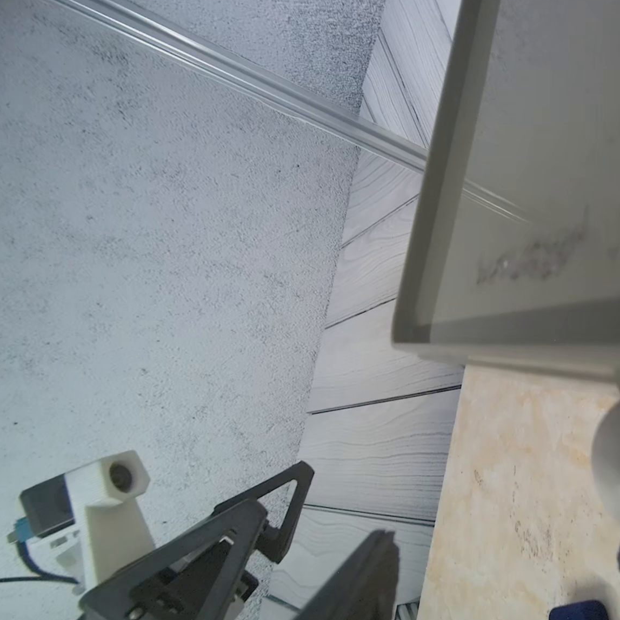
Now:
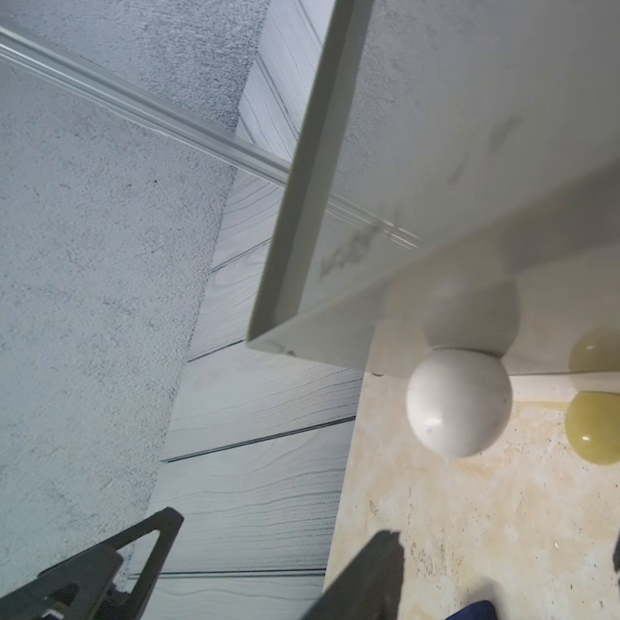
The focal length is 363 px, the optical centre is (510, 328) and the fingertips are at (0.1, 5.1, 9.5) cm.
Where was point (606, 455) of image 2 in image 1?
out of view
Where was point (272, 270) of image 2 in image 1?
[410, 273]
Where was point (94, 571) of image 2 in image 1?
[249, 513]
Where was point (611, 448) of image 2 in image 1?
out of view
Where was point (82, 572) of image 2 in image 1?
[239, 514]
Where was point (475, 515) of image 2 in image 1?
[585, 509]
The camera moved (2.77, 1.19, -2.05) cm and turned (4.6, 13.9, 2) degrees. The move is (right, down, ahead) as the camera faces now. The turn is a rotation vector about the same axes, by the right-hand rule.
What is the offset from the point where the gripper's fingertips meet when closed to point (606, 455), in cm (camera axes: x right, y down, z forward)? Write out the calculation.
In image 1: out of view, so can't triangulate
Depth ≈ 13.8 cm
Right of the camera ≈ 3.6 cm
Down from the camera ≈ 4.5 cm
Offset = (right, down, depth) - fingertips = (3.6, 4.5, 13.8) - (0.1, 5.1, 9.5) = (3.5, -0.6, 4.3) cm
Between the fingers? no
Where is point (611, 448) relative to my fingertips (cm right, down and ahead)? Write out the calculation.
In image 1: out of view, so can't triangulate
Depth ≈ 13.6 cm
Right of the camera ≈ 3.8 cm
Down from the camera ≈ 4.2 cm
Offset = (right, down, depth) - fingertips = (3.8, 4.2, 13.6) - (0.1, 5.1, 9.5) = (3.7, -0.9, 4.1) cm
Between the fingers? no
